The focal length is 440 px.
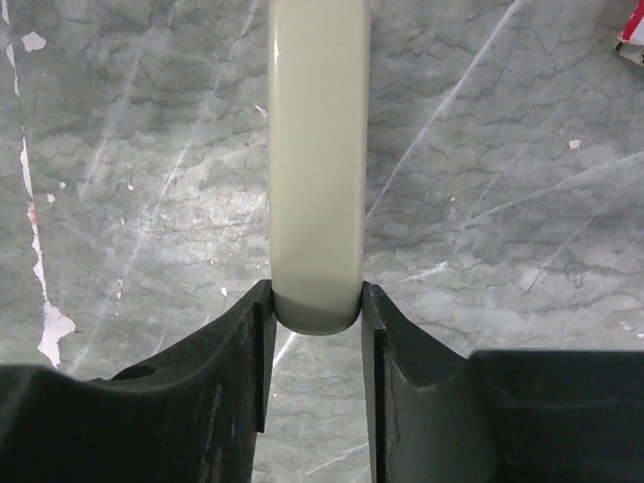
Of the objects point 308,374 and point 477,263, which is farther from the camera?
point 308,374

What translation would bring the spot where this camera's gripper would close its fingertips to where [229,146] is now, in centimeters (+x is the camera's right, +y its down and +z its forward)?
(-3.5, -5.5, 2.1)

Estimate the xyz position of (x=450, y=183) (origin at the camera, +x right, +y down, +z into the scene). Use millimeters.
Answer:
(50, -23, 168)

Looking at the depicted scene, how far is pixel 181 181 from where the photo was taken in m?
0.18

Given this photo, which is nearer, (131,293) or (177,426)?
(177,426)

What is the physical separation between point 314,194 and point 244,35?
2.75 inches

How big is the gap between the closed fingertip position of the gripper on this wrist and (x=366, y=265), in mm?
42

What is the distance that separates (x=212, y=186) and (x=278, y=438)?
13.8cm

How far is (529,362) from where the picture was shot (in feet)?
0.11

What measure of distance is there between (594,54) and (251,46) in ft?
0.39

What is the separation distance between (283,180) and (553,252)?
11.9 cm

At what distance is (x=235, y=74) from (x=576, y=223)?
14.4 centimetres

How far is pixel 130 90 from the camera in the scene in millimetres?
165

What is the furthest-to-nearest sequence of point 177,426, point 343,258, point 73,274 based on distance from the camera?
point 73,274
point 343,258
point 177,426

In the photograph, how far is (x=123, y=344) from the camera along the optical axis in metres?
0.21

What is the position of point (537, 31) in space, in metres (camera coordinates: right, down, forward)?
(0.073, -0.071, 0.144)

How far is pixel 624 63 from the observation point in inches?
5.74

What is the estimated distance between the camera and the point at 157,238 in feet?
0.62

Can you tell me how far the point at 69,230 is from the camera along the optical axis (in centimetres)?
19.1

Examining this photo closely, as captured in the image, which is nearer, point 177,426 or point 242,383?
point 177,426

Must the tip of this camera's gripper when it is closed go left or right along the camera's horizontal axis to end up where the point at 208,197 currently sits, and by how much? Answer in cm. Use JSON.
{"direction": "left", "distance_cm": 4.6}

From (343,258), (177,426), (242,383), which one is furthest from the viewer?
(343,258)

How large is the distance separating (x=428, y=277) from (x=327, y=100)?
9.5 cm

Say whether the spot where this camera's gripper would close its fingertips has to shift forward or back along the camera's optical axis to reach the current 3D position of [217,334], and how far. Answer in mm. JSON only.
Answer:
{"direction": "back", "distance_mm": 50}

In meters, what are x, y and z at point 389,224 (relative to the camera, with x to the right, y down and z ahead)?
(0.028, -0.007, 0.177)

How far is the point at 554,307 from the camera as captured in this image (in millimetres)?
186

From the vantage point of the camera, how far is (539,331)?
0.19 meters
